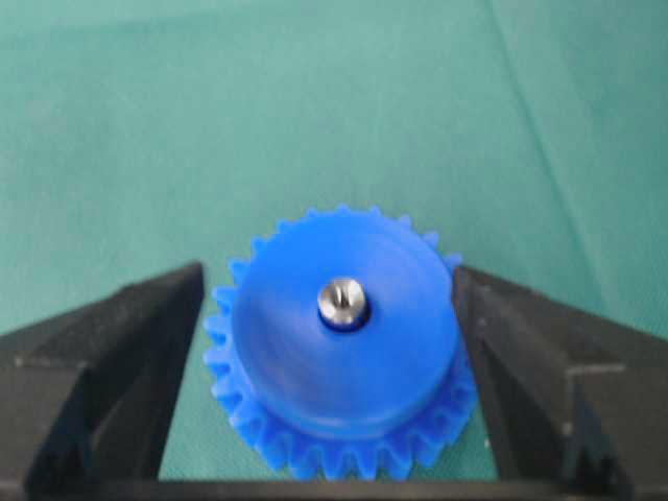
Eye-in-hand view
**Report the depth value at the spot at pixel (116, 436).
A: 64 millimeters B: 121 millimeters**
B: 121 millimeters

**Quick check: how far is the spot at pixel (627, 477) from the spot at pixel (176, 316)?
A: 86 millimeters B: 169 millimeters**
A: 86 millimeters

**What's the camera's distance to the spot at pixel (58, 473)?
A: 55 millimeters B: 33 millimeters C: 89 millimeters D: 20 millimeters**
C: 89 millimeters

**Could you figure out which of the spot at pixel (590, 153) and the spot at pixel (176, 316) is farther away?
A: the spot at pixel (590, 153) B: the spot at pixel (176, 316)**
A: the spot at pixel (590, 153)

